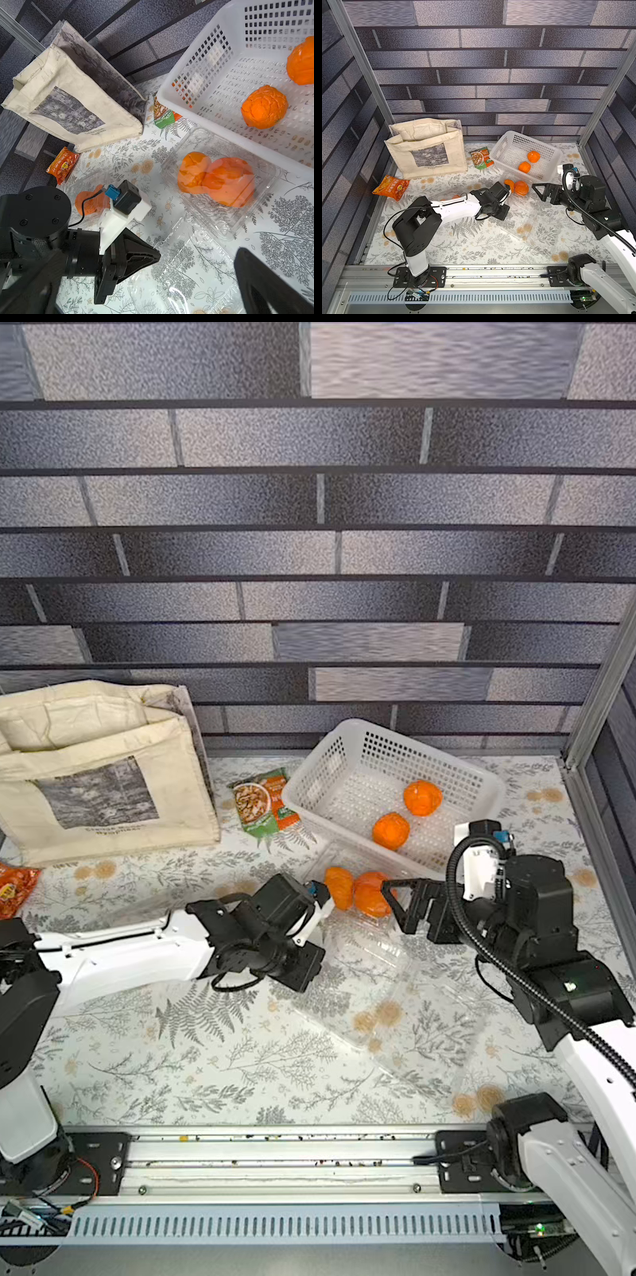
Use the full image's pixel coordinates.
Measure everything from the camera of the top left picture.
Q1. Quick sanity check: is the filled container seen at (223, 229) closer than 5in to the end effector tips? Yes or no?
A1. No.

